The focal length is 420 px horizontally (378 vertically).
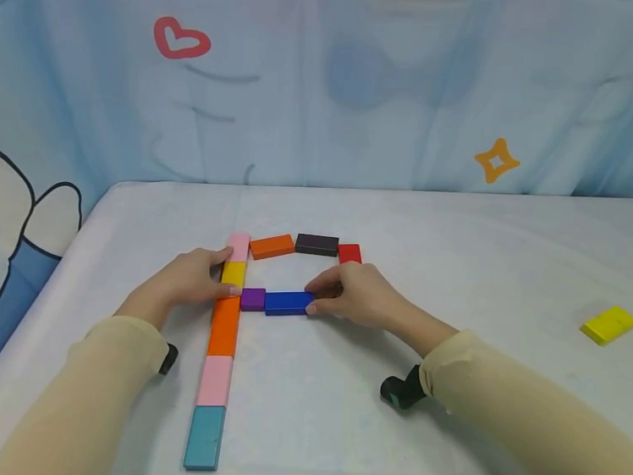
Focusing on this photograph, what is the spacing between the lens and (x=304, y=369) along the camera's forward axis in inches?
18.34

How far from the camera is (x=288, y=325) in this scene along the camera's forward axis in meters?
0.509

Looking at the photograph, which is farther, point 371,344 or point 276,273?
point 276,273

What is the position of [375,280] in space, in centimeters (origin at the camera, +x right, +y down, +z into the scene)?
(6.5, 5.3, 46.1)

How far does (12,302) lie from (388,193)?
554mm

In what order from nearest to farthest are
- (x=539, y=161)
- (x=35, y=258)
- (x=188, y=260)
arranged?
(x=188, y=260), (x=35, y=258), (x=539, y=161)

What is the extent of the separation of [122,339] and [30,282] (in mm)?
268

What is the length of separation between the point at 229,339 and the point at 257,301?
6.4 cm

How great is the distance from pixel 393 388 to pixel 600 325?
10.81 inches

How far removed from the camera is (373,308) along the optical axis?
1.427 feet

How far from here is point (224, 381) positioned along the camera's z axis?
447 millimetres

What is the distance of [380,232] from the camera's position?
0.616 m

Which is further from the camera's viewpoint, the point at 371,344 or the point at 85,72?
the point at 85,72

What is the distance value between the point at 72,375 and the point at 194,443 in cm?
15.3

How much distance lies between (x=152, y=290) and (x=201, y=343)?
107 millimetres

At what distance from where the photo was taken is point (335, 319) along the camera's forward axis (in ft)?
1.670

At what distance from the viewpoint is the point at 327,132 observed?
630 millimetres

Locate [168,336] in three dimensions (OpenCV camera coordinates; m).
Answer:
(-0.180, 0.133, 0.498)

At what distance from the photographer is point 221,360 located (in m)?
0.463

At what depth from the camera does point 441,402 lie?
392mm

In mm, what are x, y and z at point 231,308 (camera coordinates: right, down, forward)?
(-106, 98, 511)

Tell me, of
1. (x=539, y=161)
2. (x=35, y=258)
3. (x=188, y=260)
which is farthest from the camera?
(x=539, y=161)
